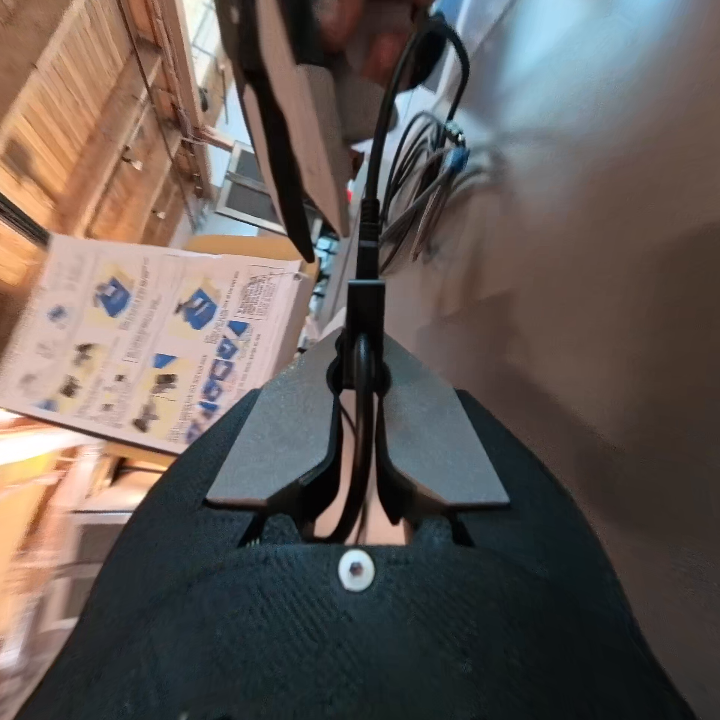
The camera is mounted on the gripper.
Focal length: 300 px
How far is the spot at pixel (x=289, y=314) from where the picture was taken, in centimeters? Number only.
38.3
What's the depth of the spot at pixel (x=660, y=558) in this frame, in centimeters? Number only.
7.6
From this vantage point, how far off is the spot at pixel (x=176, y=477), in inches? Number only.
2.7
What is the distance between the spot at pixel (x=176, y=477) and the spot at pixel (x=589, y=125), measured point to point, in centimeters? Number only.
20.4
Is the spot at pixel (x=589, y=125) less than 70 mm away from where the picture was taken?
nope
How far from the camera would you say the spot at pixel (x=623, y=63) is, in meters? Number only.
0.125
